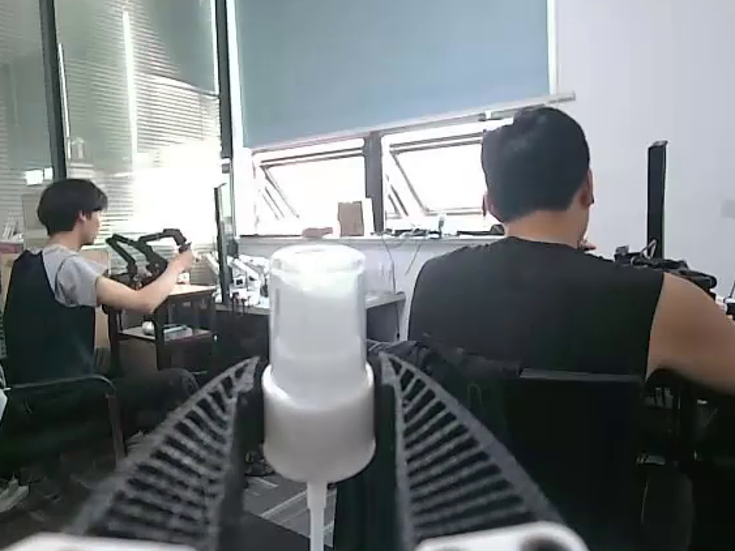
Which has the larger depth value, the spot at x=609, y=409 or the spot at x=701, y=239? The spot at x=701, y=239.
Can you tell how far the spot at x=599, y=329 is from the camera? About 0.78 meters.
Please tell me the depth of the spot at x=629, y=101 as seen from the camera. About 1.98 meters.
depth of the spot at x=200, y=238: About 3.32 meters.
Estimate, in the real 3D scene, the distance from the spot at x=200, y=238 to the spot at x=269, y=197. About 0.49 meters.
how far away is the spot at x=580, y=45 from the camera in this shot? About 2.06 meters.
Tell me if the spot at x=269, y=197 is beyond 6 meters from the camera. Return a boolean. False
